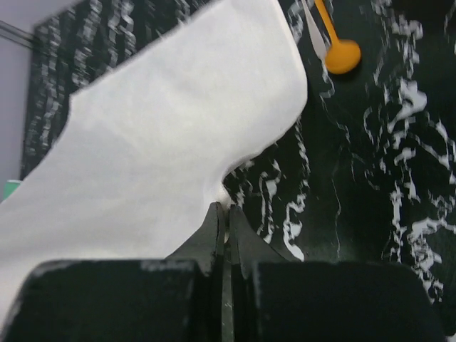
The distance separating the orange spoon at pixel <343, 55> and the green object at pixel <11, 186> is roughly 0.755 meters.
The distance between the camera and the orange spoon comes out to 0.330 meters.
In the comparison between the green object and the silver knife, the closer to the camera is the silver knife.
